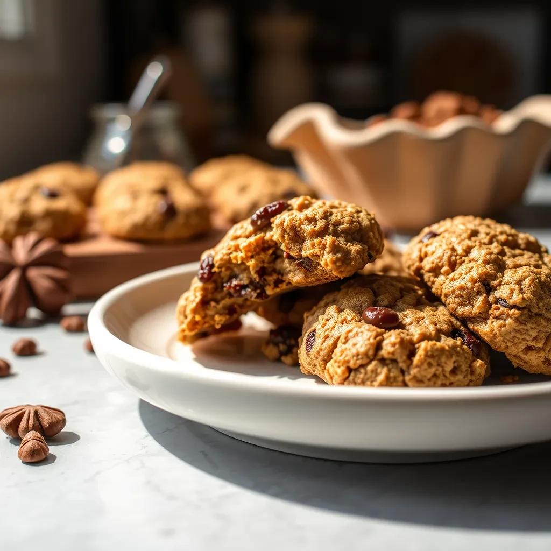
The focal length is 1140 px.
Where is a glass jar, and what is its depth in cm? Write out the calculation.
Location: (144, 140)
Edges: (91, 135), (186, 139)
Size in pixels = √((186 − 91)² + (139 − 135)²) = 95 px
True size ≈ 6.3 cm
Distance from the camera = focal length × true size / size in pixels = 1140 × 6.3 / 95 = 75.6 cm
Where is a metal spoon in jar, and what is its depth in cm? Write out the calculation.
Location: (133, 115)
Edges: (100, 171), (165, 56)
Size in pixels = √((165 − 100)² + (171 − 56)²) = 132 px
True size ≈ 8.6 cm
Distance from the camera = focal length × true size / size in pixels = 1140 × 8.6 / 132 = 74.3 cm
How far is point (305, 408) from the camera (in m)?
0.35
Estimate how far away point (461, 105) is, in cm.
66.6
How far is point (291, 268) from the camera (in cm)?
40.8
